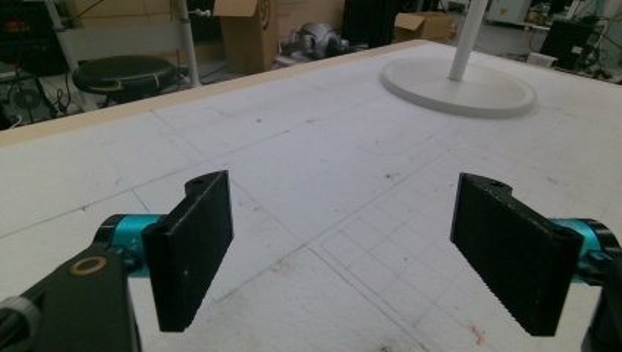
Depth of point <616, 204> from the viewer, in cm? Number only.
25.7

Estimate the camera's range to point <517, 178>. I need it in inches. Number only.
11.1

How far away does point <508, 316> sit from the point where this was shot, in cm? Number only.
16.8

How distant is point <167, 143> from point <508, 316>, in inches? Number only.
11.5

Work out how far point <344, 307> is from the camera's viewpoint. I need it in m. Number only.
0.166

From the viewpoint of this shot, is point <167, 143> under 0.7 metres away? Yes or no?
yes

